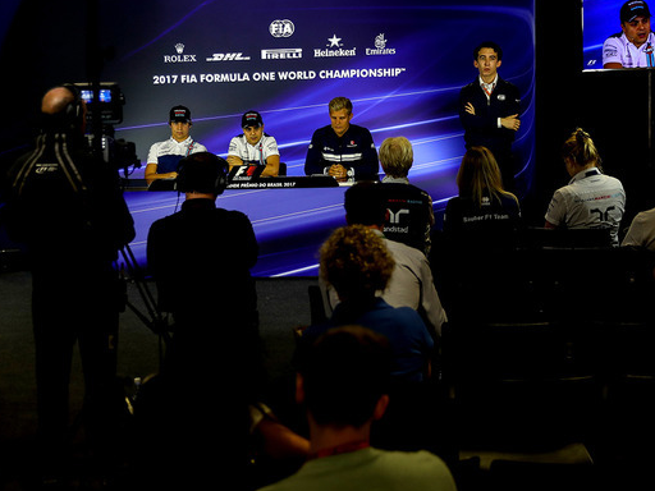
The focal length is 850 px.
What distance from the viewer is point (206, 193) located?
345 cm

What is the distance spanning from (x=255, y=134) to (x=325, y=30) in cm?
135

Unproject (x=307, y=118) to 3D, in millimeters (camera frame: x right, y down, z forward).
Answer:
(-204, -1290, 8712)

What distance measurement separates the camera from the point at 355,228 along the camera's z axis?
281 cm

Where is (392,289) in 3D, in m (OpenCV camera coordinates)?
(0.26, 0.18, 3.43)

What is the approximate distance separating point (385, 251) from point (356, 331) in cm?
107

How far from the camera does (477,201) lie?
188 inches

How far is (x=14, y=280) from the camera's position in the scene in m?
8.35

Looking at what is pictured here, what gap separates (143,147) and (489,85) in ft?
11.6

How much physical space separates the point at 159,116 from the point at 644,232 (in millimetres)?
5624

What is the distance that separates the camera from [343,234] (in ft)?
9.03

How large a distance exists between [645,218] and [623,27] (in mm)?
4046

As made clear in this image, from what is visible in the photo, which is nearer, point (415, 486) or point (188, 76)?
point (415, 486)

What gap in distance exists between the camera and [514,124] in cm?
827

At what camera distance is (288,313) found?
263 inches

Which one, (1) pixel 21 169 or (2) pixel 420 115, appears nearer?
(1) pixel 21 169

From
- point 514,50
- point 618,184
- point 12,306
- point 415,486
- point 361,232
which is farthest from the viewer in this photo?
point 514,50

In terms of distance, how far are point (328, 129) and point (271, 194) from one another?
866 millimetres

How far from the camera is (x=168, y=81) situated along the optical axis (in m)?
8.73

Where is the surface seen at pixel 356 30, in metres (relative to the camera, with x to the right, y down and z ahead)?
(0.28, -2.14, 8.62)

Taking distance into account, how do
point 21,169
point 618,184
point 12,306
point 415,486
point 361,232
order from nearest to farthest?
point 415,486, point 361,232, point 21,169, point 618,184, point 12,306

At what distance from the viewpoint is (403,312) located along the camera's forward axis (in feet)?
8.83

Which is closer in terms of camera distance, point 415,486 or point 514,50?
point 415,486
